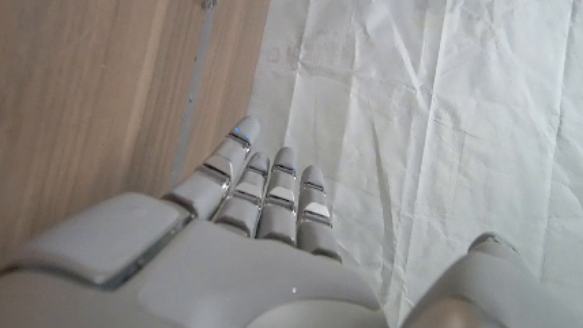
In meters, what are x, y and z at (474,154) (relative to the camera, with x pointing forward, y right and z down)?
(0.534, 0.330, -0.016)

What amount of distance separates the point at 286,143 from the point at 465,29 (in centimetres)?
38.0

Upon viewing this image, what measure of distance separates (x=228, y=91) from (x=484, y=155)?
0.456 meters

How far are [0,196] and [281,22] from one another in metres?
0.510

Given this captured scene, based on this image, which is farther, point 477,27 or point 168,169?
point 477,27

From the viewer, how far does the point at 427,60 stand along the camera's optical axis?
54.4 centimetres

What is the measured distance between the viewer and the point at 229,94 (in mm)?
398

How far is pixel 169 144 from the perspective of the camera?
0.246 m

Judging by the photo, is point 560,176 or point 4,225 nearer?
point 4,225

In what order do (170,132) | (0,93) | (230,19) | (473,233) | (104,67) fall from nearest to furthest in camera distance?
1. (0,93)
2. (104,67)
3. (170,132)
4. (230,19)
5. (473,233)

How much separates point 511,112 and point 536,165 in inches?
3.89

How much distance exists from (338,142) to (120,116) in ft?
1.327

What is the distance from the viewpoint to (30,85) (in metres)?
0.114

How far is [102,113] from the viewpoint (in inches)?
6.20

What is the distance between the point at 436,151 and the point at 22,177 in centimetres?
55.2

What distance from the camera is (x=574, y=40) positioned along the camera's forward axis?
546 mm

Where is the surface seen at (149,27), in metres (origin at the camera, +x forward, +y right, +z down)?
(0.185, -0.085, -0.075)

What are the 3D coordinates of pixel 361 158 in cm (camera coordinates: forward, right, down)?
(53.4, 12.5, -0.9)

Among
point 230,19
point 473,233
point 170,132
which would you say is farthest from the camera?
point 473,233

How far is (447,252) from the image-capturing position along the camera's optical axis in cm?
52.4

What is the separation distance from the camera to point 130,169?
0.634 feet

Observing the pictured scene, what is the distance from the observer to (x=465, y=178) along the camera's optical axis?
53.1 centimetres

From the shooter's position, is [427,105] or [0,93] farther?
[427,105]
